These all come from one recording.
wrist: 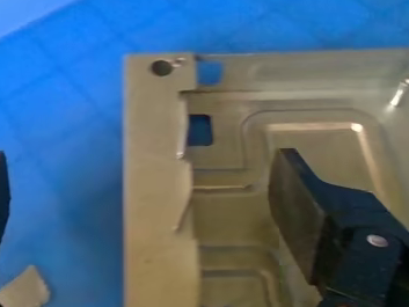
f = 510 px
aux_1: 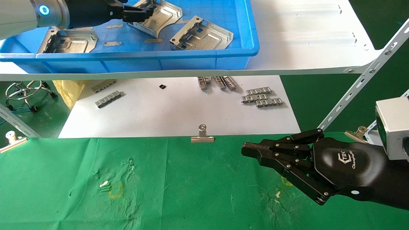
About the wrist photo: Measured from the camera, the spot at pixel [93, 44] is 30 centimetres away.
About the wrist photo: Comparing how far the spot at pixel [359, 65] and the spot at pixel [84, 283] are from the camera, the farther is the spot at pixel [359, 65].
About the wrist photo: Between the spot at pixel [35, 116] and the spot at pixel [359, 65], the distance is 17 centimetres.
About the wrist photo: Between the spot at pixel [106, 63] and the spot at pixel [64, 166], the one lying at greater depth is the spot at pixel [106, 63].
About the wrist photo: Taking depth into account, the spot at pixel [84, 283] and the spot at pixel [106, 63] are 13 centimetres apart.
